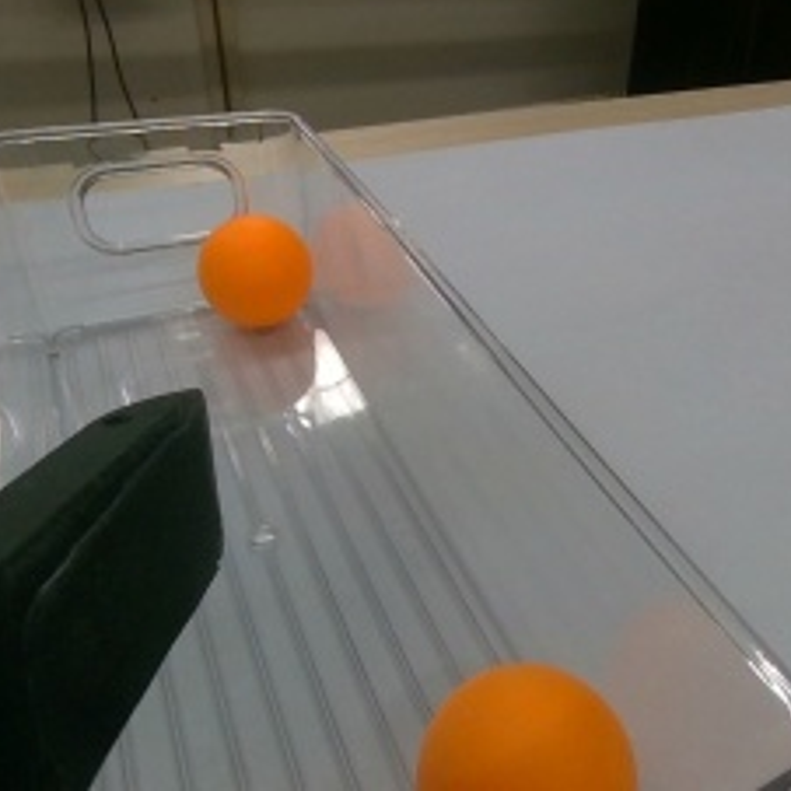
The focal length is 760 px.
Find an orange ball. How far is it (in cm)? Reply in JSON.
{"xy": [257, 271], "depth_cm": 26.3}
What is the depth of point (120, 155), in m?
0.251
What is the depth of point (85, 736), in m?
0.063
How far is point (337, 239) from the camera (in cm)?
25.0
